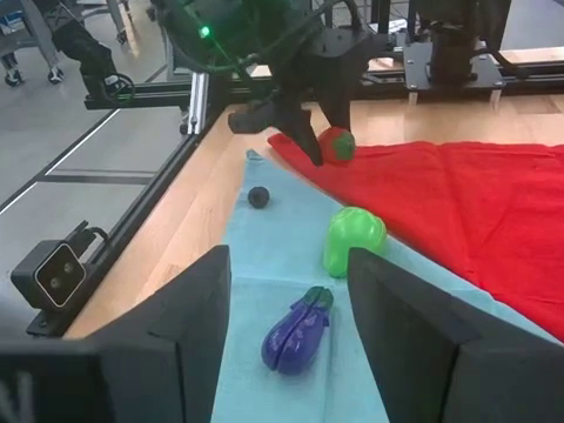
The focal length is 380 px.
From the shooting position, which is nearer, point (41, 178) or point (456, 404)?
point (456, 404)

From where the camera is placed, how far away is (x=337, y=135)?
0.425 metres

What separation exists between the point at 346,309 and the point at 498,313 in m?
0.106

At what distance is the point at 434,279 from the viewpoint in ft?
1.018

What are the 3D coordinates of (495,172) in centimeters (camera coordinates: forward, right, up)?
(41.4, 22.3, 4.1)

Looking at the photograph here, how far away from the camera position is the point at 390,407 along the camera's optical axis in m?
0.085

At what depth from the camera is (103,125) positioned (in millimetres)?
2906

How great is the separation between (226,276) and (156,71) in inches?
142.79

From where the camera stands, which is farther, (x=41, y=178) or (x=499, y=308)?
(x=41, y=178)

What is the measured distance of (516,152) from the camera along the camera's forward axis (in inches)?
17.22

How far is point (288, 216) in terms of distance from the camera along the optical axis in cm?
39.7

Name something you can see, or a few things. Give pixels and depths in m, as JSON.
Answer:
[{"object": "small dark ball", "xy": [259, 196], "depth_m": 0.412}]

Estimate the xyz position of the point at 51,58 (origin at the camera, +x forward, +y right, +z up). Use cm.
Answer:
(372.4, -238.7, 158.6)

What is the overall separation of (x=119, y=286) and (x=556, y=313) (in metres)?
0.352

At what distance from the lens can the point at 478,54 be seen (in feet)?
1.818

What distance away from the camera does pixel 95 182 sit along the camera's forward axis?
2.197 m

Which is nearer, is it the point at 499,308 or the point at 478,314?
the point at 478,314

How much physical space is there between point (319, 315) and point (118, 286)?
0.642 ft
